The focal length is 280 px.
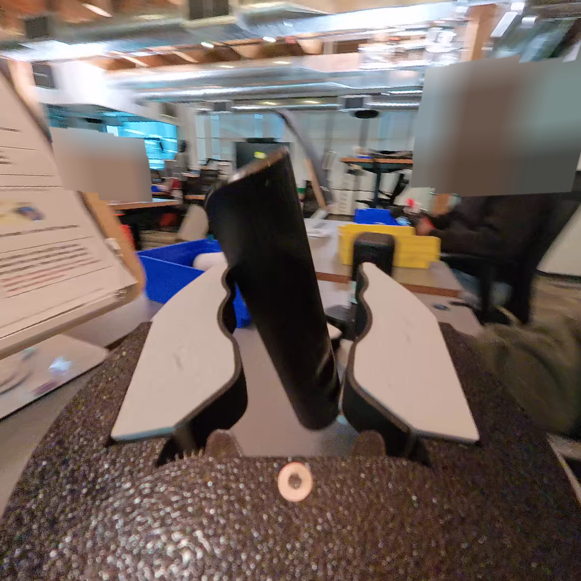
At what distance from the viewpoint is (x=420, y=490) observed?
4.8 centimetres

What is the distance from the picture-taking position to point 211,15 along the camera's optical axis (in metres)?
3.123

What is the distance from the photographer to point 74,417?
0.212ft

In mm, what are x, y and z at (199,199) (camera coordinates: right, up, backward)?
(-1087, 1103, -3427)

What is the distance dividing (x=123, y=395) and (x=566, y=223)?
1286 millimetres

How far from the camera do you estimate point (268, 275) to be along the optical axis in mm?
114

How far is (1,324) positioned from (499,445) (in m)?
0.382

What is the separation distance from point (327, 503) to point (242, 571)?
0.015 m

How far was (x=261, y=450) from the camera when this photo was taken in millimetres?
286

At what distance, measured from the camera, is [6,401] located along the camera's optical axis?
1.101 ft

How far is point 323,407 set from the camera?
0.528 ft

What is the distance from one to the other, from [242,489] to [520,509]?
0.158 feet

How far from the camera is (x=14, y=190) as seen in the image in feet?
1.074

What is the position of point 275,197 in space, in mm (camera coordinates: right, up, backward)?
(-5, 33, -99)

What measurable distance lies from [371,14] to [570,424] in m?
3.931

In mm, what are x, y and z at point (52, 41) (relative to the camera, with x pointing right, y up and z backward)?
(-3262, 3420, -3930)

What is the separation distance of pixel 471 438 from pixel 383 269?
23.1 cm

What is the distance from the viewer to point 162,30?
3.488 meters
